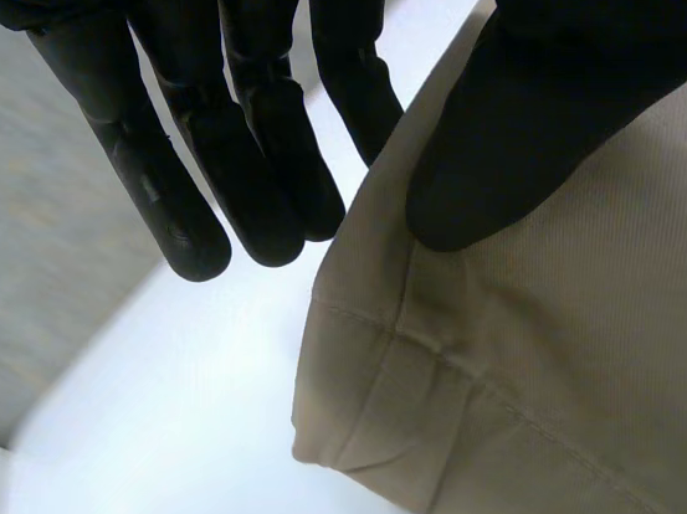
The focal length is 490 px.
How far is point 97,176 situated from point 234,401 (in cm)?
32.4

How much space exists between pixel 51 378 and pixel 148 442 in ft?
0.858

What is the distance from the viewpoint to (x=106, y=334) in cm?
58.9

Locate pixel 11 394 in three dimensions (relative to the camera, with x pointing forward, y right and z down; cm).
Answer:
(57.1, -40.3, 16.7)

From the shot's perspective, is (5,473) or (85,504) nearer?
(85,504)

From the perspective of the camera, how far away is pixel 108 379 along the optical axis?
1.712 ft

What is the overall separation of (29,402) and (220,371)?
13.23 inches

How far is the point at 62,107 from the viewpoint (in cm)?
50.7

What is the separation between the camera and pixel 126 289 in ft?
1.970

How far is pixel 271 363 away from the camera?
0.394 m

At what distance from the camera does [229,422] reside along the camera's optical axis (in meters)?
0.371

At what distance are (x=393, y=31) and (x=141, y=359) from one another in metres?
0.490

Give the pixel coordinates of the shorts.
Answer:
(549, 379)

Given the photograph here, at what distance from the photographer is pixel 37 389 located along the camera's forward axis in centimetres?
58.4

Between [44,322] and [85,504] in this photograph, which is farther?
[44,322]

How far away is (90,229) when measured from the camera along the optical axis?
558 mm

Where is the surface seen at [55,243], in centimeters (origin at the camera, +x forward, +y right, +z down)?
(54.4, -32.9, -1.5)
